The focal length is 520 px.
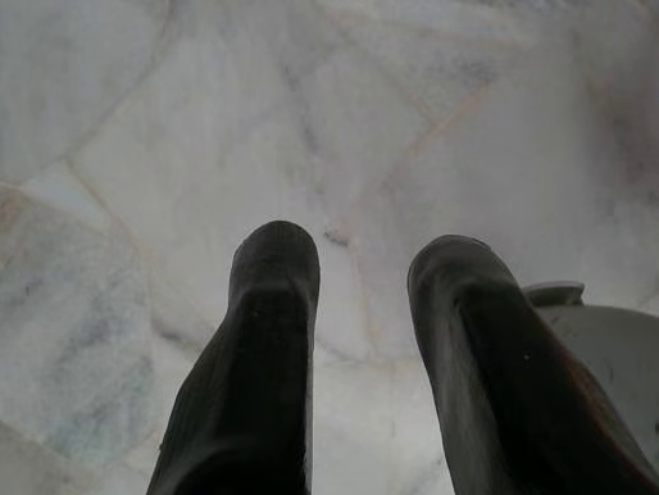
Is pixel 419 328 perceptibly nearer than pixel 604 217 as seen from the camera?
Yes

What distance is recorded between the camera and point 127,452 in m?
0.70

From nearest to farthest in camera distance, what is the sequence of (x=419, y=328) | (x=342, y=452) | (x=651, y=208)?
(x=419, y=328) → (x=651, y=208) → (x=342, y=452)

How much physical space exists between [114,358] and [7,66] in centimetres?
42.1

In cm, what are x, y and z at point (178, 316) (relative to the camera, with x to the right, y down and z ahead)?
(-19.5, 9.0, 67.4)

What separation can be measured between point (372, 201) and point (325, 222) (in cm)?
6.3

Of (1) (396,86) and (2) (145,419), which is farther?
(2) (145,419)

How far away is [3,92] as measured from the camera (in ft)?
2.29

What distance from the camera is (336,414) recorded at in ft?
2.11

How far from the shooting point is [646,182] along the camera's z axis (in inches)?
22.43

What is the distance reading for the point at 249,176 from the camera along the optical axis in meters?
0.64

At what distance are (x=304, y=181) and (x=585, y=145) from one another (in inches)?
12.83

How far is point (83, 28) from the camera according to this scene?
2.177 feet

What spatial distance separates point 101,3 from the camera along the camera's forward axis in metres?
0.66

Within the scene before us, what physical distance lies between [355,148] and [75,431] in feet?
1.78

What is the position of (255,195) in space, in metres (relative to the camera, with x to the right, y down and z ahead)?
(-0.091, -0.064, 0.645)

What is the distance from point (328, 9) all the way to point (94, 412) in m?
0.61

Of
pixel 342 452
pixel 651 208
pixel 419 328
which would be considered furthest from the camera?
pixel 342 452

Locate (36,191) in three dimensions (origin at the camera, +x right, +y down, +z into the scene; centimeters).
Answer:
(-39.9, -7.6, 70.3)

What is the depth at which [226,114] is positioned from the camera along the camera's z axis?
2.108ft

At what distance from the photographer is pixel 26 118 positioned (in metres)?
0.70

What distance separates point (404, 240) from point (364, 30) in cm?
25.3

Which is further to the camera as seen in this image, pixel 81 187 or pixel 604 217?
pixel 81 187
